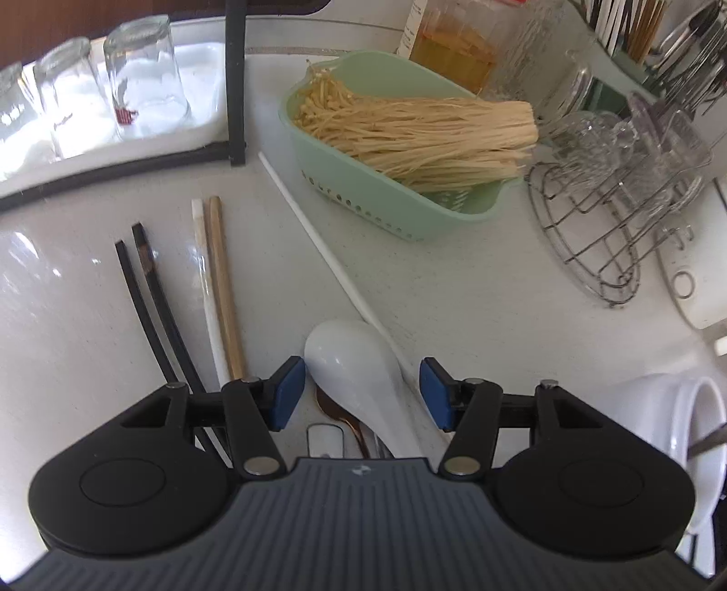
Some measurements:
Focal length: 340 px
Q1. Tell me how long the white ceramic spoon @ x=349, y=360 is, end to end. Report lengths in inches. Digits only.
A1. 2.8

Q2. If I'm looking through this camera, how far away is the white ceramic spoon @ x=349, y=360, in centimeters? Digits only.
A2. 16.4

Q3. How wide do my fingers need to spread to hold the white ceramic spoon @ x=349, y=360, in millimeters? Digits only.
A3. 35

